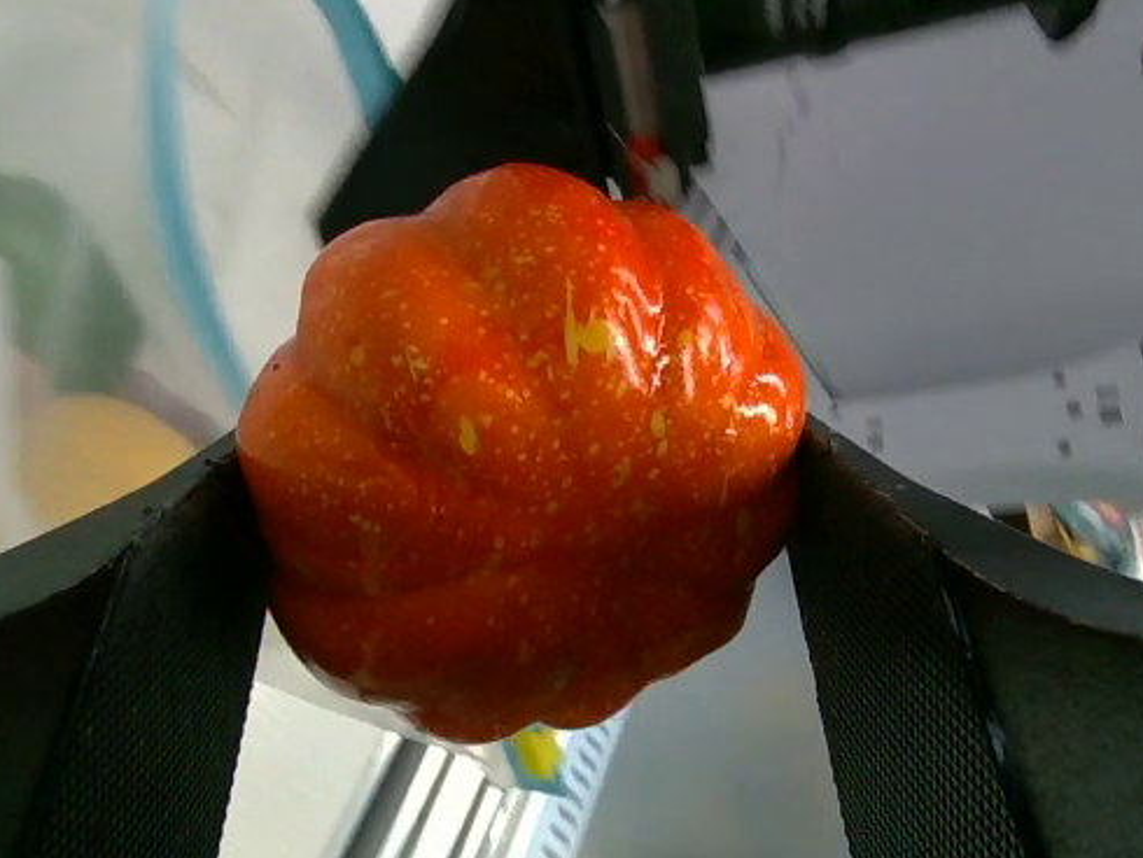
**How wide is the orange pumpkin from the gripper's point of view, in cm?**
Something like 7.3cm.

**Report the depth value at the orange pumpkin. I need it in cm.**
About 10.9cm from the camera.

